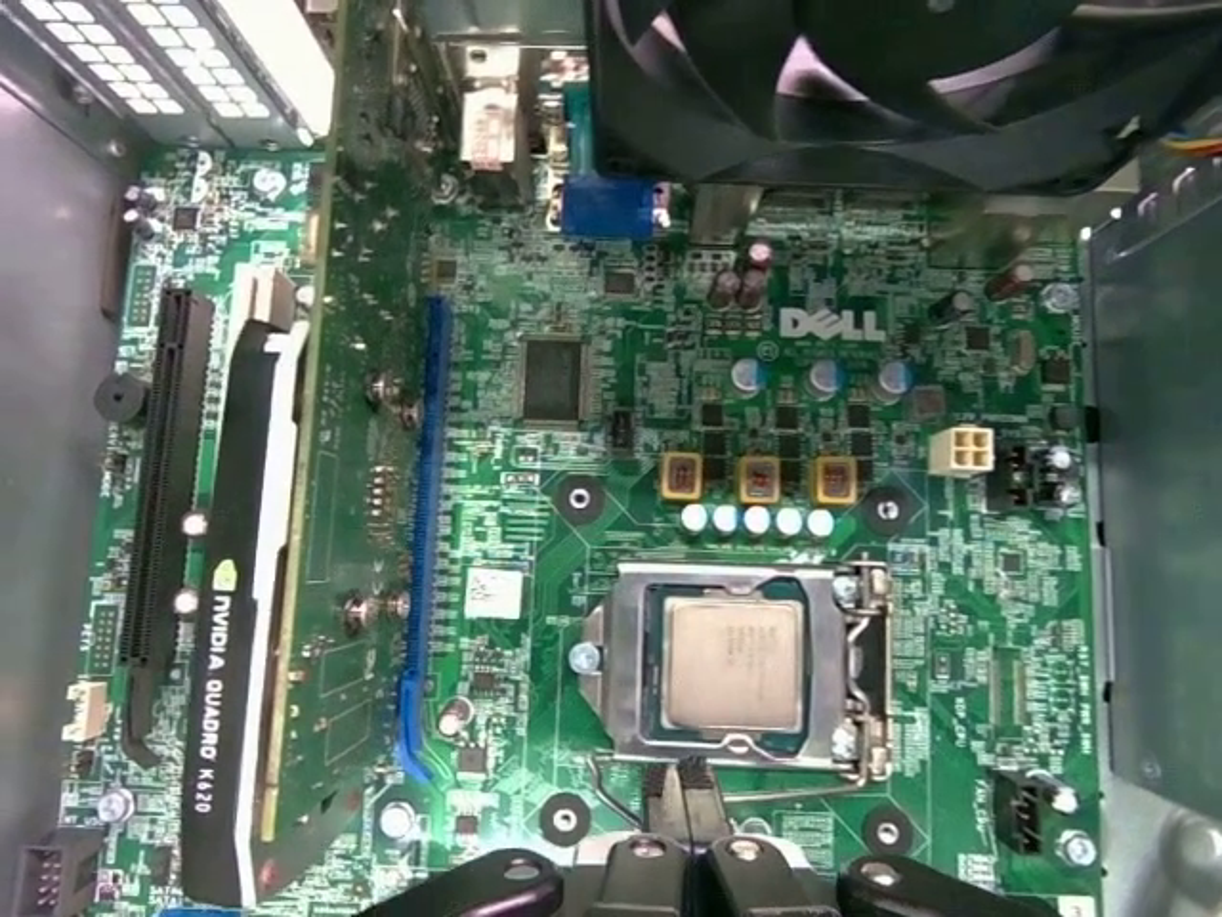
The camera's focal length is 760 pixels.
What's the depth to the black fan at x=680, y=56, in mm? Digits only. 121
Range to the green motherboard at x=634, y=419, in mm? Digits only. 186
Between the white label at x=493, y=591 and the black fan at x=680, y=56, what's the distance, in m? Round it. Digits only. 0.12
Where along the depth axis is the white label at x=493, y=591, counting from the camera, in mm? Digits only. 181
